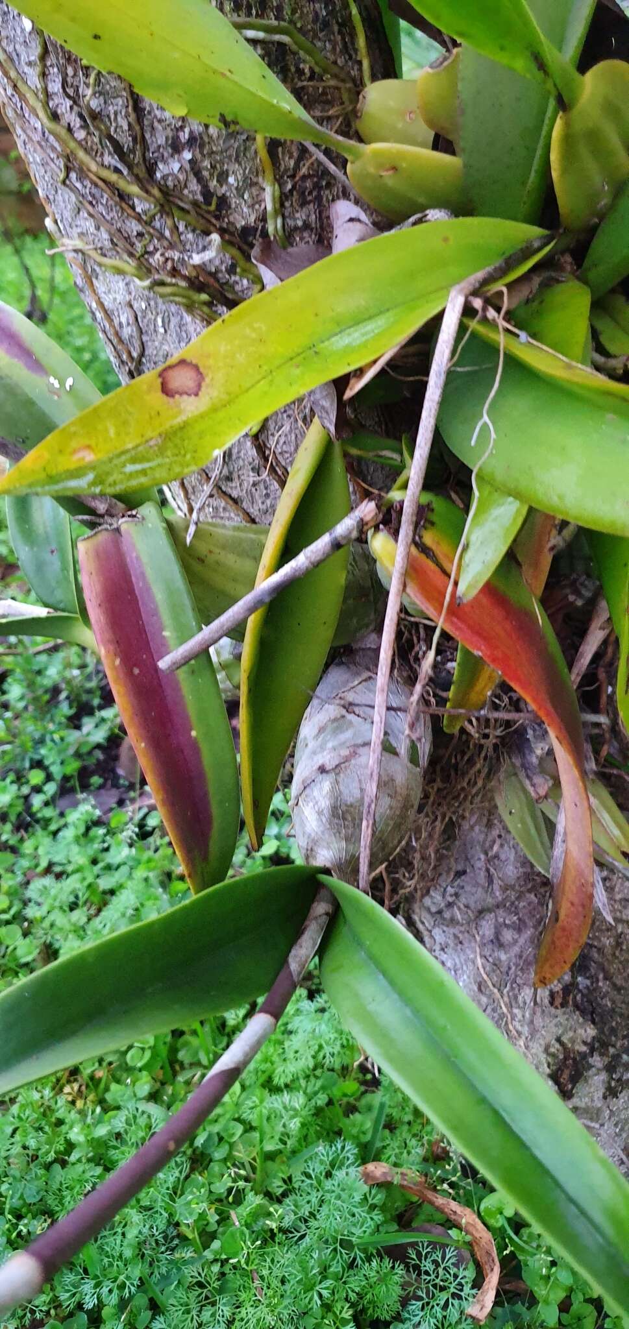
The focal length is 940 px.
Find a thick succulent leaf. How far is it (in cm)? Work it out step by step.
Position in the image: (535, 679)
Edges: (443, 500), (587, 934)
Apparent span = √((587 − 443)² + (934 − 500)²) = 457 px
Real span ≈ 19.4 cm
Depth = focal length × real span ÷ apparent span = 940 × 19.4 ÷ 457 = 39.9 cm
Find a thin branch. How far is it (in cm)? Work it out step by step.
Position in the image: (413, 517)
Edges: (359, 884), (476, 272)
Apparent span = √((476 − 359)² + (884 − 272)²) = 623 px
Real span ≈ 23.2 cm
Depth = focal length × real span ÷ apparent span = 940 × 23.2 ÷ 623 = 35.0 cm
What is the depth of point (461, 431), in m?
0.394
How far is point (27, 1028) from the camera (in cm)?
34.6
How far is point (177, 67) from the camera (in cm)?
35.4
